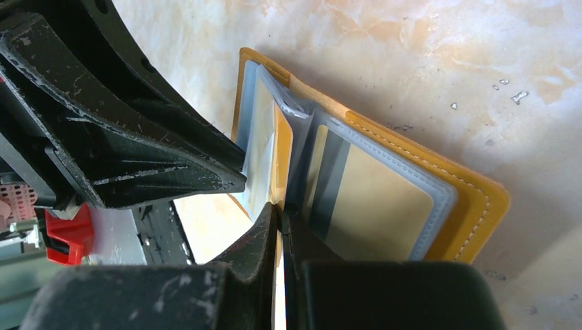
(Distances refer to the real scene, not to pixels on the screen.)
point 160,299 to point 179,227 straight line: 294 mm
point 552,18 compared to point 36,202, nearer: Point 552,18
Distance (point 195,248, point 318,69): 206 mm
